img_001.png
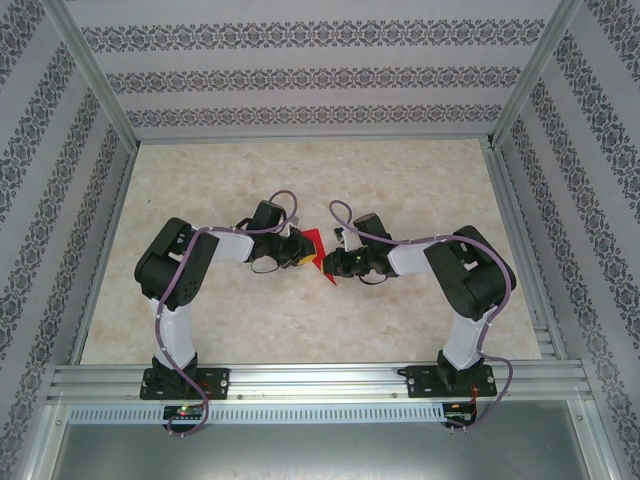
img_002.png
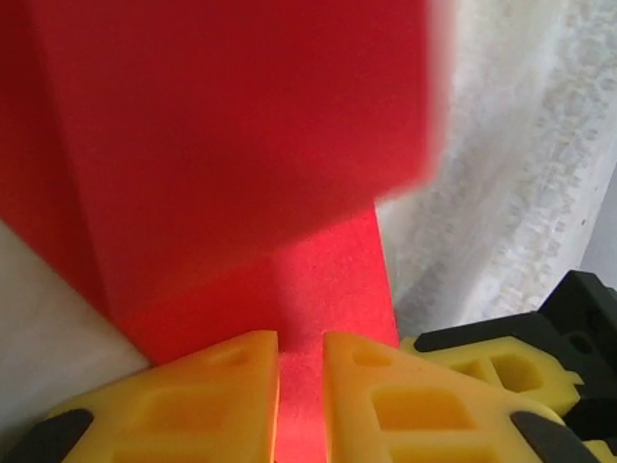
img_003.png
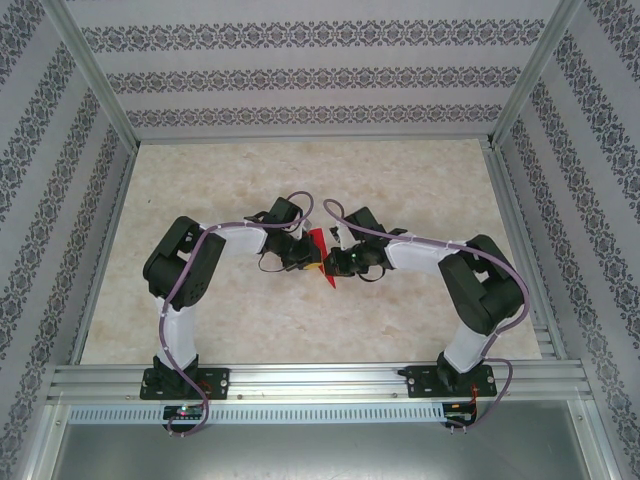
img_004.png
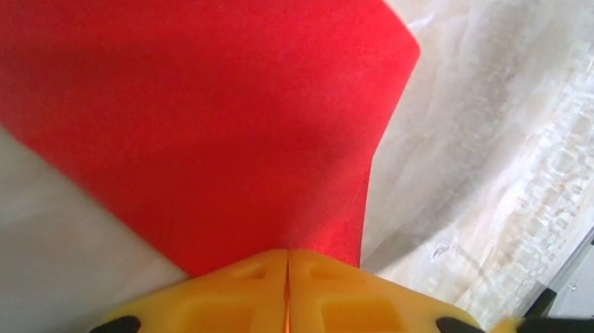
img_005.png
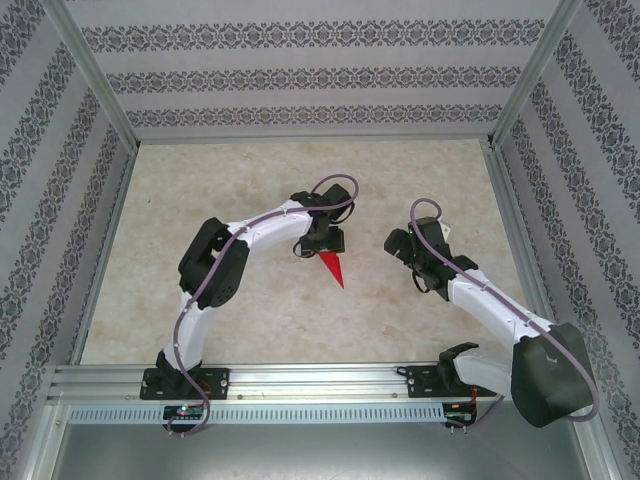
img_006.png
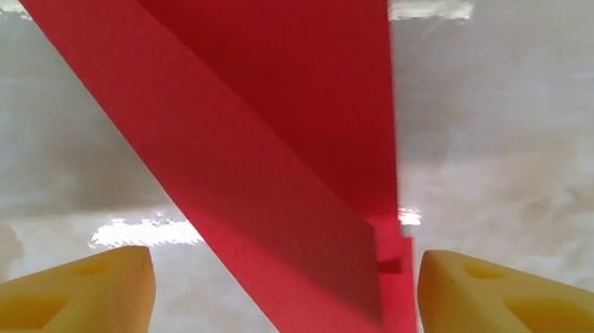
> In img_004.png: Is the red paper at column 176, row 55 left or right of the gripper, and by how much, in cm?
Left: 1.5 cm
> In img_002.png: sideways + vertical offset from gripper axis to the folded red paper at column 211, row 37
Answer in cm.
Left: 1.0 cm and up: 5.8 cm
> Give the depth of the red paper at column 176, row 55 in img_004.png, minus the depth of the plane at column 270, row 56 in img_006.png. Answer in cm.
-3.9 cm
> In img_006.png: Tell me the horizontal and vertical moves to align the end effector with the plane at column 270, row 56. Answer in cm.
Left: 0.4 cm and up: 3.9 cm
